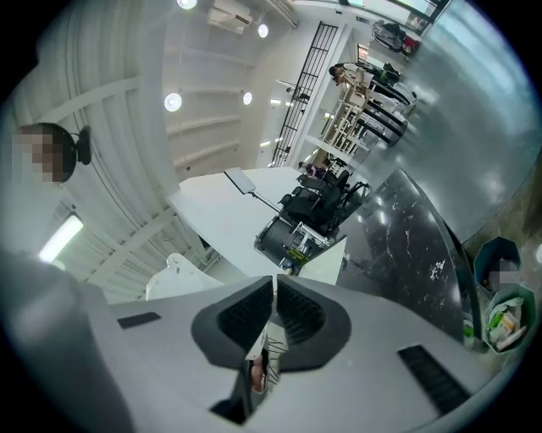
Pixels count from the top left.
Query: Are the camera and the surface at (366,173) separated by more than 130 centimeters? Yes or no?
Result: Yes
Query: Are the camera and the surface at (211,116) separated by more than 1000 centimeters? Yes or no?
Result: No
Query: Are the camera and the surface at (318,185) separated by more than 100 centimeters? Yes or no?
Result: Yes
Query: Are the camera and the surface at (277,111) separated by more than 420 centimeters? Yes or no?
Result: Yes
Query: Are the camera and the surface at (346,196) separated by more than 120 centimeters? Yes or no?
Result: Yes
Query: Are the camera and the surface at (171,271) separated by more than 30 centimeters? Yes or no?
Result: No
